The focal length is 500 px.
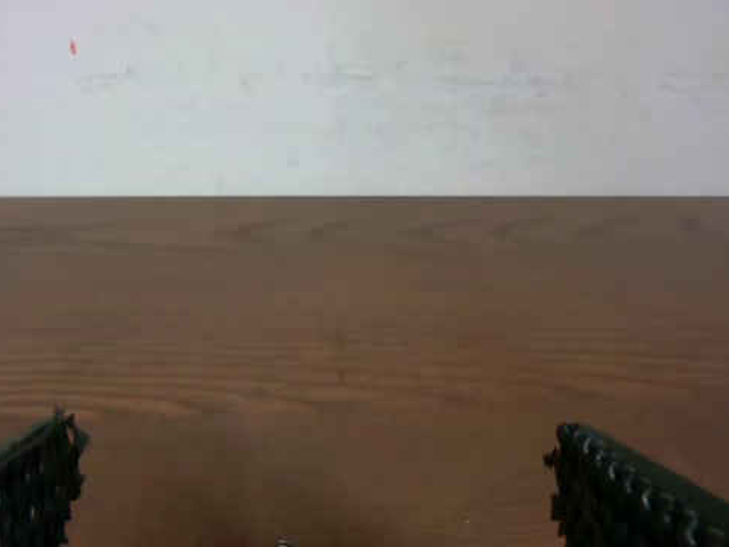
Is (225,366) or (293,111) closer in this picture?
(225,366)

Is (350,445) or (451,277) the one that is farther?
(451,277)

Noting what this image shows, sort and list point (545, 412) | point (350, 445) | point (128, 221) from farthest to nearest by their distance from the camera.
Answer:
1. point (128, 221)
2. point (545, 412)
3. point (350, 445)

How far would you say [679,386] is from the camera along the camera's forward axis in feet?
1.218

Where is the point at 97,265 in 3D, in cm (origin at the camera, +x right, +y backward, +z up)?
(-24.6, -43.7, 0.8)

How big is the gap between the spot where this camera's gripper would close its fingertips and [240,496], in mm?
198

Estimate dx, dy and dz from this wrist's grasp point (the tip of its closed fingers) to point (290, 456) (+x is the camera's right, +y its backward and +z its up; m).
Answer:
(-0.035, -0.193, -0.074)

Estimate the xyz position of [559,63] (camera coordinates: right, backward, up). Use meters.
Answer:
(0.222, -0.579, 0.241)

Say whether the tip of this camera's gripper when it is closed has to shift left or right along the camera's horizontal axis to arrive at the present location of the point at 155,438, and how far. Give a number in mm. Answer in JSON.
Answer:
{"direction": "left", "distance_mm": 118}

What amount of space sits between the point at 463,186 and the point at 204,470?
475mm

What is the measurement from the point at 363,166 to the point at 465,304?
233mm

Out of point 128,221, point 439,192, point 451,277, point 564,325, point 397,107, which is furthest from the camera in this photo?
point 439,192

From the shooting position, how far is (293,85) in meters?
0.521

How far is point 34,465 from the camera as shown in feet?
0.250

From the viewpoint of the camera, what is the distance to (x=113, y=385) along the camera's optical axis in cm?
31.9

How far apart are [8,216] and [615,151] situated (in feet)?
2.389

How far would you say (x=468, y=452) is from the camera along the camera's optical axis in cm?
30.3

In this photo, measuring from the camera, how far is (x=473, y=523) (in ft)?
0.865

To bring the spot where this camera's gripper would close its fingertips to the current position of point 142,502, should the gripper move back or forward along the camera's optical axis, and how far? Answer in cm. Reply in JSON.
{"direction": "forward", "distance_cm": 15.8}

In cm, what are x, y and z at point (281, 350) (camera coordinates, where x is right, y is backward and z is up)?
(-6.2, -36.5, -5.7)

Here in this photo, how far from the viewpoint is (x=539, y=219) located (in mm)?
604

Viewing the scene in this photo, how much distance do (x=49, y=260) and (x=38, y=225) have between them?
79mm

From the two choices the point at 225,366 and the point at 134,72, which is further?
the point at 134,72

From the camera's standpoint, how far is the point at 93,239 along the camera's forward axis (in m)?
0.474

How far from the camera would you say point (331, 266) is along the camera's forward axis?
471 mm

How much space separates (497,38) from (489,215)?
19.4cm

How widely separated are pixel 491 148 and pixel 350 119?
0.183m
